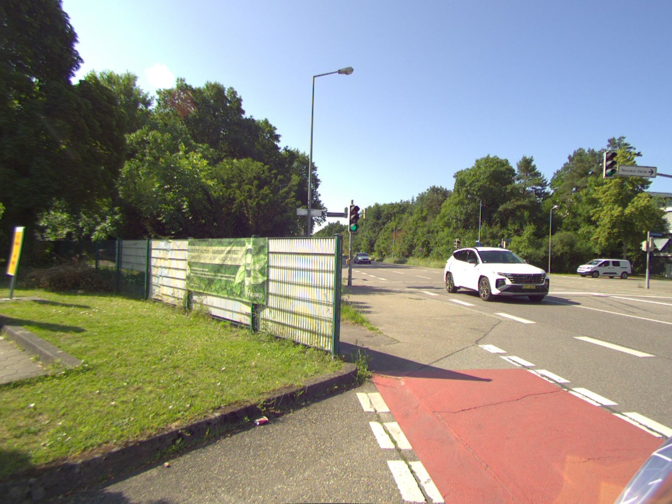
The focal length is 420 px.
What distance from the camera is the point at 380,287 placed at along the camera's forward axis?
1707cm

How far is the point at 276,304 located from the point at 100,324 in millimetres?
2823

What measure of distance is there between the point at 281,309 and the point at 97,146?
12.5 metres

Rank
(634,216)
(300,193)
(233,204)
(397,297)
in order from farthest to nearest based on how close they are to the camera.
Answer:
1. (300,193)
2. (634,216)
3. (233,204)
4. (397,297)

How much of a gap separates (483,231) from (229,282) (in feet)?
174

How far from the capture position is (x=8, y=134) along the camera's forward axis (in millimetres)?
13154

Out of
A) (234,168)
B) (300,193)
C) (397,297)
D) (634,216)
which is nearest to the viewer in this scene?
(397,297)

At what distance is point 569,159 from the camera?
201 feet

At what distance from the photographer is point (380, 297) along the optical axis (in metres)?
13.1

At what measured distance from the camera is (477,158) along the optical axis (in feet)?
210

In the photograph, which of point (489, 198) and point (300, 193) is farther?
point (300, 193)

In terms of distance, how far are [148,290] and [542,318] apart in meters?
9.23

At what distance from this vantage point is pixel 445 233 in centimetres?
6308

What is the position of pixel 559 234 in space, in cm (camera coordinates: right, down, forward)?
(2587, -198, 4856)

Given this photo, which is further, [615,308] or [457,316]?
[615,308]

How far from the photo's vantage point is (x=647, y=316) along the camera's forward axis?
9.64 metres

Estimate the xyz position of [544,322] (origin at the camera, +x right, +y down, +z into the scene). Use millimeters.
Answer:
(4300, 1406, 8685)

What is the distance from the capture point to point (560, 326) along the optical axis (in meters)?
8.29

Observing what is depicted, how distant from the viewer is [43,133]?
41.8ft

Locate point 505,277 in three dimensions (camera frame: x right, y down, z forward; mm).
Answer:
(4871, 711, 12073)

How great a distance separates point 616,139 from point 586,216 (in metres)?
12.6

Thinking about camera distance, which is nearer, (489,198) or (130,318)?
(130,318)

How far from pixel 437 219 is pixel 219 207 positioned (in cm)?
6379
